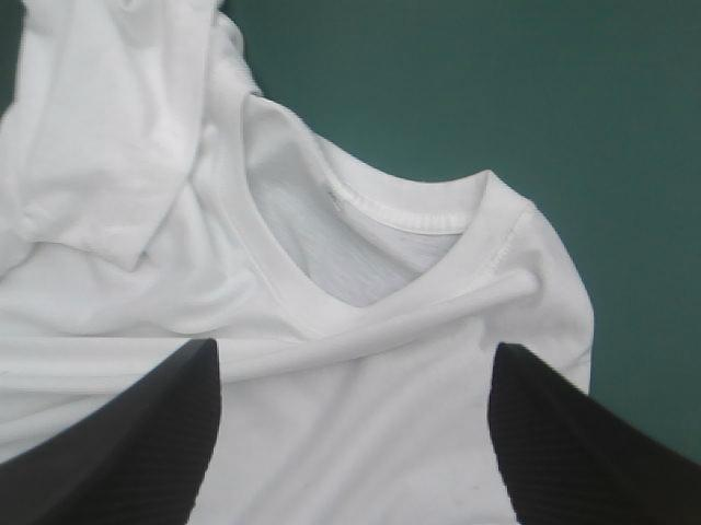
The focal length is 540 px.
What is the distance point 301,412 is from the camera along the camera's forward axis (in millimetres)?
279

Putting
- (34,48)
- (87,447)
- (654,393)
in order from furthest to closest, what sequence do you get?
(34,48)
(654,393)
(87,447)

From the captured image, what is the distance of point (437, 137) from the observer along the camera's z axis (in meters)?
0.276

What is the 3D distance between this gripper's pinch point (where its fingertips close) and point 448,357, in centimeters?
15.5

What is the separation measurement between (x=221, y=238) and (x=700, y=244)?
234 millimetres

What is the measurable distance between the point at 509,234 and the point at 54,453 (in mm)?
223

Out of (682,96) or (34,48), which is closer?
(682,96)

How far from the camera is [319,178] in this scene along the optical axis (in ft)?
0.929

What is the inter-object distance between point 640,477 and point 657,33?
0.829 ft

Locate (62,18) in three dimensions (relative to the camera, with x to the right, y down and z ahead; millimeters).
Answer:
(-160, -123, 305)

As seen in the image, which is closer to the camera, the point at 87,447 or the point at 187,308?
the point at 87,447

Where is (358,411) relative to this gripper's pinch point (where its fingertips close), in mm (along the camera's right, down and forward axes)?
(3, 56, 151)

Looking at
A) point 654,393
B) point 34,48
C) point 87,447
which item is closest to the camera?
point 87,447

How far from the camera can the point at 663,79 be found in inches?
10.13

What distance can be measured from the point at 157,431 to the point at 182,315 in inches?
8.56

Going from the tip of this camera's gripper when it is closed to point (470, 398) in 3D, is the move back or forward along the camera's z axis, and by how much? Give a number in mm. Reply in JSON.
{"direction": "forward", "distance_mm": 142}

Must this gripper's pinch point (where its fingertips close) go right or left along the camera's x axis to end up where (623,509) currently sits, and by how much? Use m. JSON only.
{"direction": "right", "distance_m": 0.032}

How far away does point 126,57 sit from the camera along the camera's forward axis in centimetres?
29.8

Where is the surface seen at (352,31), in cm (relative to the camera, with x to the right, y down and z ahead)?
(0.1, -11.0, 28.9)

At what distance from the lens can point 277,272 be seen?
28.7 centimetres

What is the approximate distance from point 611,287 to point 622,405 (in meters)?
0.054

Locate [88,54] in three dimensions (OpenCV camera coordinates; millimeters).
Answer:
(-141, -99, 295)

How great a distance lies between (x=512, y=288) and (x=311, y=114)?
0.137 metres

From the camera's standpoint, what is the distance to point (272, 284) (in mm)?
287

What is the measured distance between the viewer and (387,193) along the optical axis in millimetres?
279

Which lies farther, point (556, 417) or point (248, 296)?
point (248, 296)

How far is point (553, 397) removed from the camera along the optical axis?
0.094 meters
